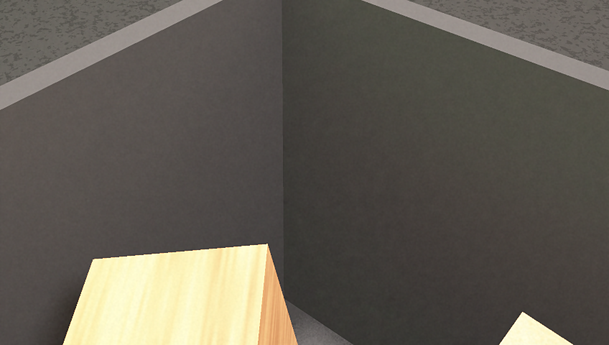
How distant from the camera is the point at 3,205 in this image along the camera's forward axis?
165mm

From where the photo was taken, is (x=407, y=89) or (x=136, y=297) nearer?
(x=136, y=297)

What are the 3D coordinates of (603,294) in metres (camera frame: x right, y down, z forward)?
(0.089, 0.036, 0.196)

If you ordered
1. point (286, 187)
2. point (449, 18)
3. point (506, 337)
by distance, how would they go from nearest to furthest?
point (506, 337)
point (449, 18)
point (286, 187)

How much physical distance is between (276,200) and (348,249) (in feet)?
0.118

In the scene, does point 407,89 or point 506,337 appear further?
point 407,89

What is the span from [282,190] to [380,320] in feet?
0.226

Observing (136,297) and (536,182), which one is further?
(536,182)

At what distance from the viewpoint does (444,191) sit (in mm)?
217

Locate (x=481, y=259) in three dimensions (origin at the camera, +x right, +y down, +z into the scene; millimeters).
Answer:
(59, 29, 222)

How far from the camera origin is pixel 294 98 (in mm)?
241

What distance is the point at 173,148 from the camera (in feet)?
0.682

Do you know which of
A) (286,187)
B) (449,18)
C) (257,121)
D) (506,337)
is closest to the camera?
(506,337)

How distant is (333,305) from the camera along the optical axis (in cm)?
29.6

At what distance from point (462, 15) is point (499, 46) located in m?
0.395

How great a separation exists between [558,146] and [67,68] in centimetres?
13.2

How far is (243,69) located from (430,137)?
65mm

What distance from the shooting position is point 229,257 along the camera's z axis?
0.462 feet

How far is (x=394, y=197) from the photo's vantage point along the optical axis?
0.234m

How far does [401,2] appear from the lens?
0.197m

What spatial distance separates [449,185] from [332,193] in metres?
0.055

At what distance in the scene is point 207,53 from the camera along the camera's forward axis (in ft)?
0.661

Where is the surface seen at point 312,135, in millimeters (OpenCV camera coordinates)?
(3, -14, 245)
